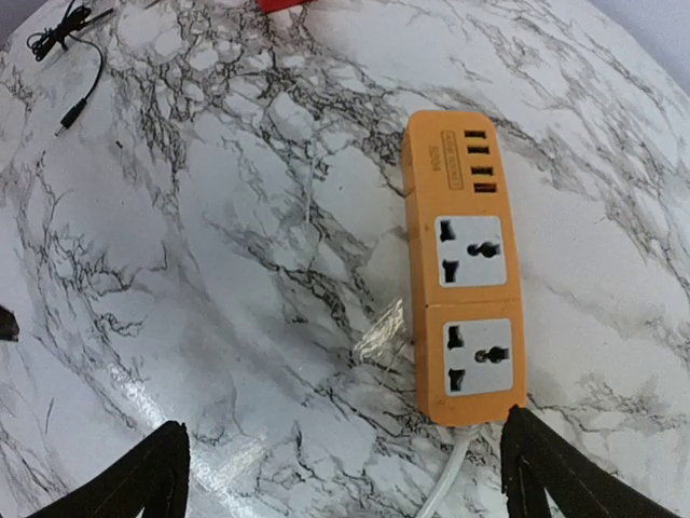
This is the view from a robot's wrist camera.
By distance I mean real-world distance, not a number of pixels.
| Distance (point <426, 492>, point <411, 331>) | 0.090 metres |
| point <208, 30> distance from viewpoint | 0.242 metres |
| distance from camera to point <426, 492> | 0.168 metres |
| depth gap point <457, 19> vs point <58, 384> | 0.060 metres |
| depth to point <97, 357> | 0.186 metres |
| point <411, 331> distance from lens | 0.189 metres |
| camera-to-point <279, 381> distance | 0.184 metres |
